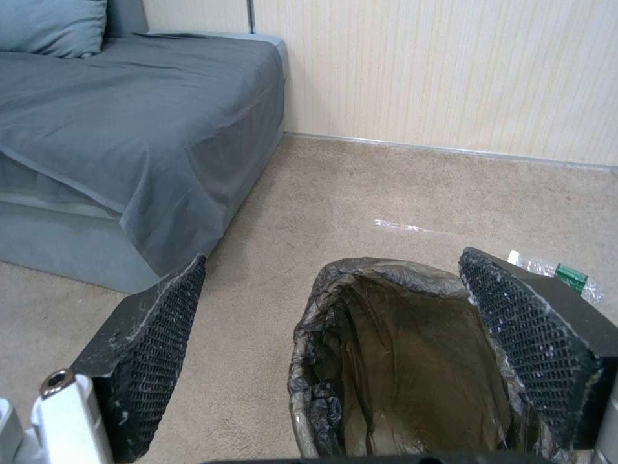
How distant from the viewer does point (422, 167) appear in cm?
105.0

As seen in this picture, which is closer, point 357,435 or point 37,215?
point 357,435

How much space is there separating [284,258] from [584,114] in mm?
995

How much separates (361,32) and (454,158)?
1.482ft

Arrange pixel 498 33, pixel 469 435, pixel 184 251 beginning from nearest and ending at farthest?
pixel 469 435, pixel 184 251, pixel 498 33

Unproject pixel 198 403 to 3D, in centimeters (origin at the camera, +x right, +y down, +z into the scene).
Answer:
(-18.9, 22.1, 53.3)

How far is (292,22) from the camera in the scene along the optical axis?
105.2 cm

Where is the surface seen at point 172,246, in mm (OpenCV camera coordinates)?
(-245, 19, 562)

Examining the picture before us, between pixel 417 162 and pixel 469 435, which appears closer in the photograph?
pixel 469 435

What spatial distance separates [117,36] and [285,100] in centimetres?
57.6

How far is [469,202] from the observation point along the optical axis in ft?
2.984

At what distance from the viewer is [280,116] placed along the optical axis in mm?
1016

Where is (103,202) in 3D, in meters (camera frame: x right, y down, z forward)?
(-0.346, -0.037, 0.524)

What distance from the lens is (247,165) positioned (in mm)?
792

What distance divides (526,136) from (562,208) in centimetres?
24.4

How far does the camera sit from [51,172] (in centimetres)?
53.5

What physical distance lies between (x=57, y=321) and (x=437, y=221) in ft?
2.960

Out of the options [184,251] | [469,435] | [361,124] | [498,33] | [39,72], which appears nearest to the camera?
[469,435]

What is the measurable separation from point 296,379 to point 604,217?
1010mm

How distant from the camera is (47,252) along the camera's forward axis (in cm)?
68.0

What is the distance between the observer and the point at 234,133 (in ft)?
2.340

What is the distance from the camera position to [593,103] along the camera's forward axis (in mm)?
955

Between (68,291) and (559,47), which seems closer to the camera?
(68,291)
